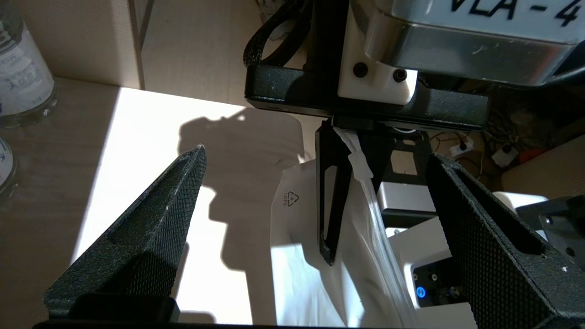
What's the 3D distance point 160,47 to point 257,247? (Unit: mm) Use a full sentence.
As the crow flies, point 160,47 to point 257,247 is 1274 millimeters.
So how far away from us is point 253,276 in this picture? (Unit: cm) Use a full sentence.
The depth of point 253,276 is 26.2 centimeters.
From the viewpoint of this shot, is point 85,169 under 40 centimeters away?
Yes.
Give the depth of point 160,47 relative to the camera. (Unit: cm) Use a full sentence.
The range from the camera to point 160,47 is 126.8 centimeters.
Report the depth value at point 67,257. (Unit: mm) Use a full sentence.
Point 67,257 sits 224 millimeters from the camera.
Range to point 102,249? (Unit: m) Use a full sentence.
From the viewpoint of this photo, point 102,249 is 0.071 meters away.
